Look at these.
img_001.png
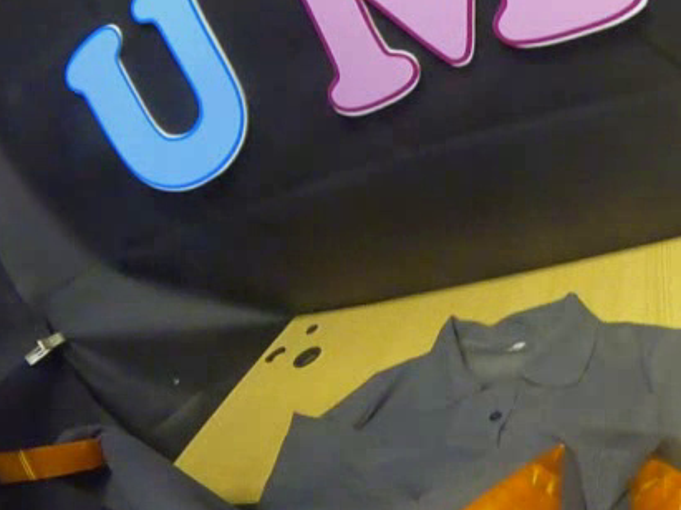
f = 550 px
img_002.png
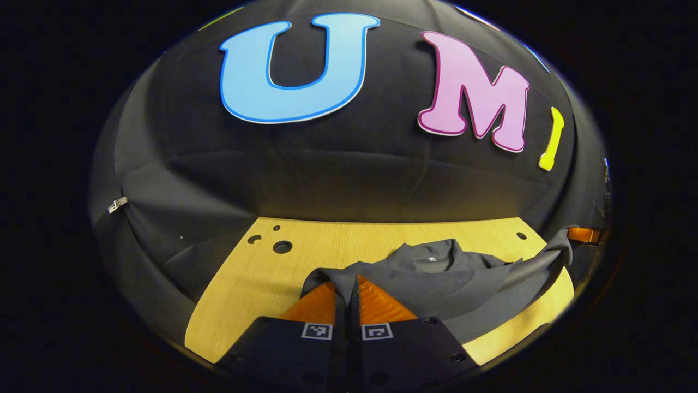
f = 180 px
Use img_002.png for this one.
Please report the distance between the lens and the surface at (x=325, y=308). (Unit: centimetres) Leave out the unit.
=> 9.0
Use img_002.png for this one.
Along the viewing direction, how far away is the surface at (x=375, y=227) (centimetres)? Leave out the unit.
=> 50.0
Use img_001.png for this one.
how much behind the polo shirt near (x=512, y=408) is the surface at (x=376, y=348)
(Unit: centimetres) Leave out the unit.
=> 27.9
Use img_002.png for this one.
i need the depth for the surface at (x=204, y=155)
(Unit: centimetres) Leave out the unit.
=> 32.0
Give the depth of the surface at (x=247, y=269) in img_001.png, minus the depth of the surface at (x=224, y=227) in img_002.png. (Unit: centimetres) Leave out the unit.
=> 39.3
